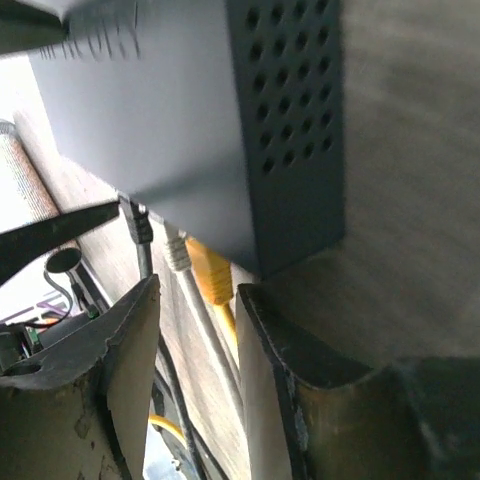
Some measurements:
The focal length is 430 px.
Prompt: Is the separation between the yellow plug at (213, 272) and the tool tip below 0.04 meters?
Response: yes

